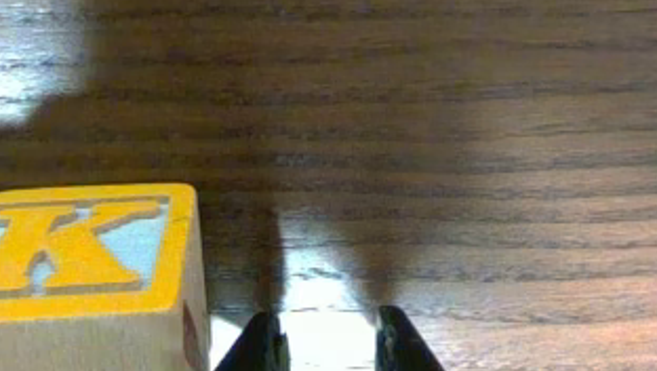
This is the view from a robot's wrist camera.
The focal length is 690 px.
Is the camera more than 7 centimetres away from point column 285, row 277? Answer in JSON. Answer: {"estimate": true}
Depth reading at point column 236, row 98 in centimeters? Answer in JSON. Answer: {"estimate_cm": 9.1}
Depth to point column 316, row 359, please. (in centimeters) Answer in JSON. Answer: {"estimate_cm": 10.8}
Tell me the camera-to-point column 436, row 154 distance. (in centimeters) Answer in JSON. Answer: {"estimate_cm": 9.7}
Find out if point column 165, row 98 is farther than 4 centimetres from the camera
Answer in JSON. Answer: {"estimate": true}
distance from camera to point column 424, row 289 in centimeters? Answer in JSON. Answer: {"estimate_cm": 10.5}
